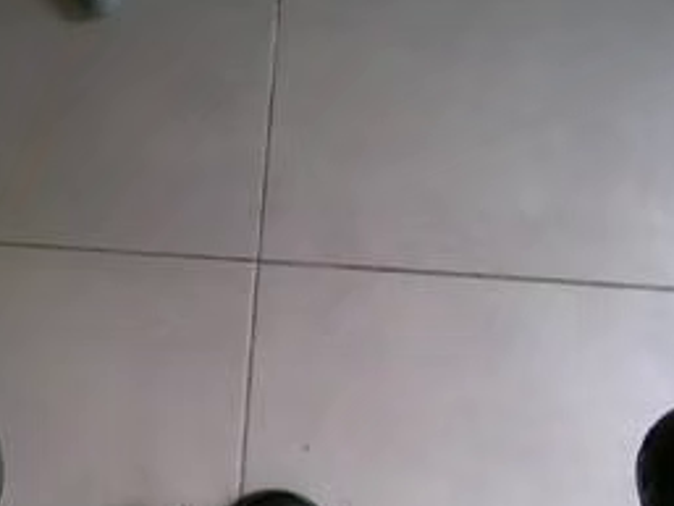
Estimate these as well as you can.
Range to point <525, 192>? Tell me briefly.
=> The camera is 65.8 centimetres from point <525, 192>.
How far into the scene is point <373, 334>, counting from the camera? Tell me briefly.
=> Estimated at 64.0 centimetres.
how far away is point <512, 58> from the camera in this shot
Tell me briefly.
=> I'd say 67.0 centimetres.
What is the depth value of point <496, 45>? Tell me briefly.
=> About 67.1 centimetres from the camera.
Find the depth of point <662, 326>. Tell me briefly.
=> 65.0 centimetres from the camera.
How far into the scene is point <470, 426>, counting from the camera? Tell me briefly.
=> It's about 63.3 centimetres away.
Camera-to-point <549, 103> range? Tell me briefly.
=> Maybe 66.8 centimetres.
